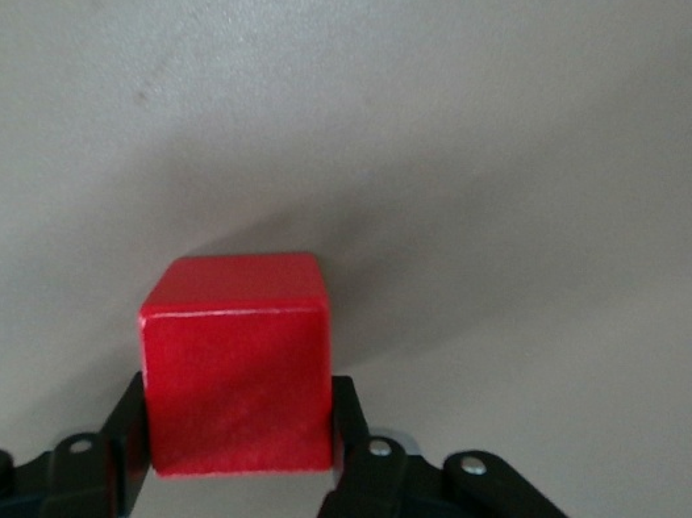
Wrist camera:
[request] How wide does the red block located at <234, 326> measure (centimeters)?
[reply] The physical width of the red block located at <234, 326> comes out to 4.8 centimeters.
